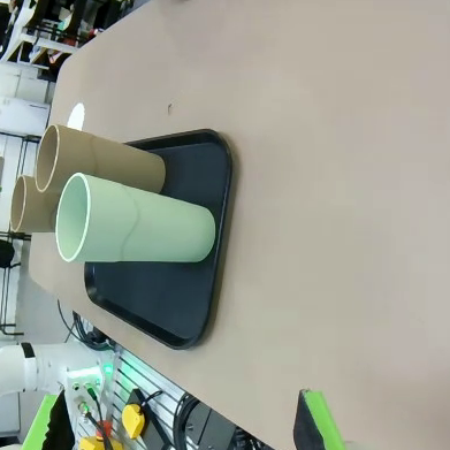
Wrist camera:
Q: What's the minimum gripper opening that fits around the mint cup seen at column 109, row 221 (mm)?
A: Approx. 72 mm.
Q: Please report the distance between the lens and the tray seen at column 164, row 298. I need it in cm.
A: Approx. 54.5 cm.
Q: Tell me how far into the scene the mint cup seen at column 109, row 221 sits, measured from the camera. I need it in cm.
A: Approx. 37.7 cm.
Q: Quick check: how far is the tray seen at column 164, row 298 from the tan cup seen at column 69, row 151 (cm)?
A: Approx. 22.2 cm.
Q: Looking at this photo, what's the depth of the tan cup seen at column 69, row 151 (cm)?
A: Approx. 45.9 cm.
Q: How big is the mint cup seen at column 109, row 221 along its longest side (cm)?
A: Approx. 17.2 cm.
